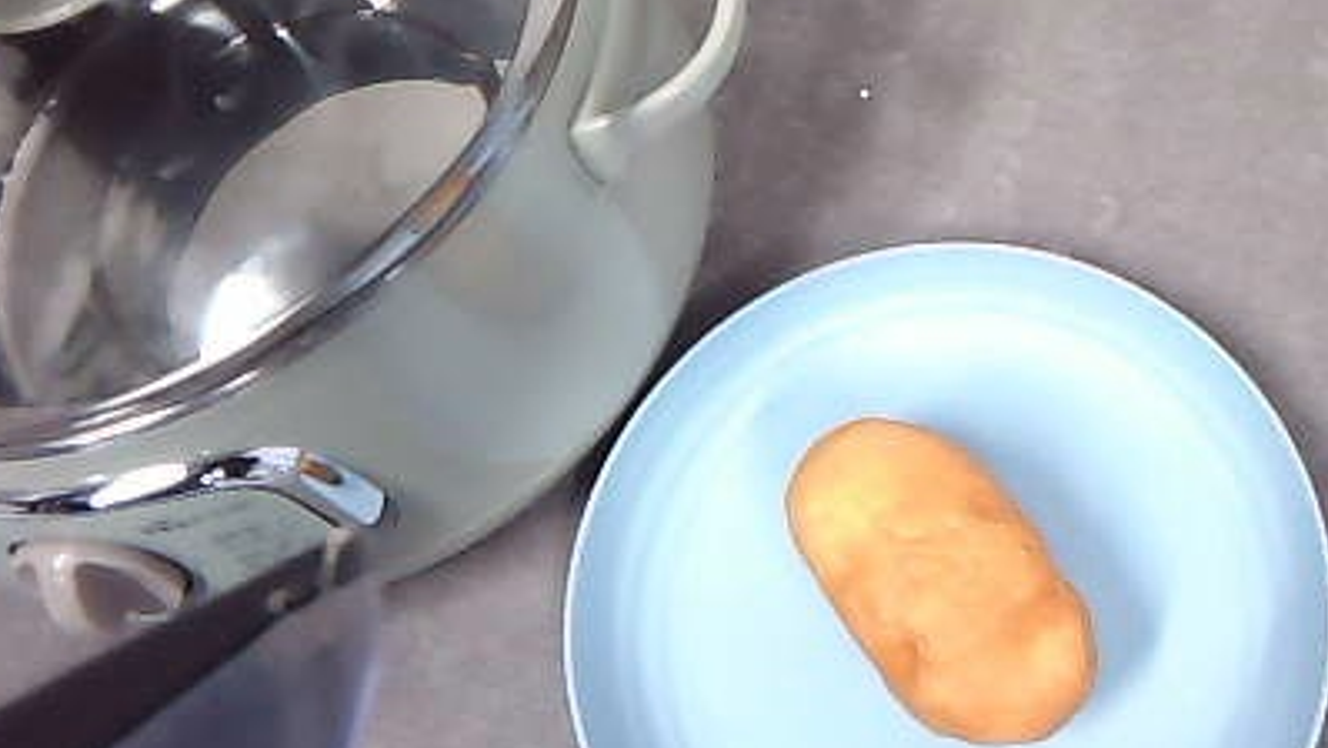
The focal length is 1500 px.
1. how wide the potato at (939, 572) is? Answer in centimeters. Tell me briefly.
The physical width of the potato at (939, 572) comes out to 5 cm.
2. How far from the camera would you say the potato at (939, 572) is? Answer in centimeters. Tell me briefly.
Relative to the camera, the potato at (939, 572) sits at a depth of 36 cm.
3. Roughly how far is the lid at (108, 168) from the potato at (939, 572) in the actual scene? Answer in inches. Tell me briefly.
Measured point to point, the lid at (108, 168) and the potato at (939, 572) are 12 in apart.
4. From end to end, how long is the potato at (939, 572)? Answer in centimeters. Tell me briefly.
The object referred to as the potato at (939, 572) is roughly 9 cm long.
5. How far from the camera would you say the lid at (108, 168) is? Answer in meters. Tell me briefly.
In this image, the depth of the lid at (108, 168) is roughly 0.47 m.
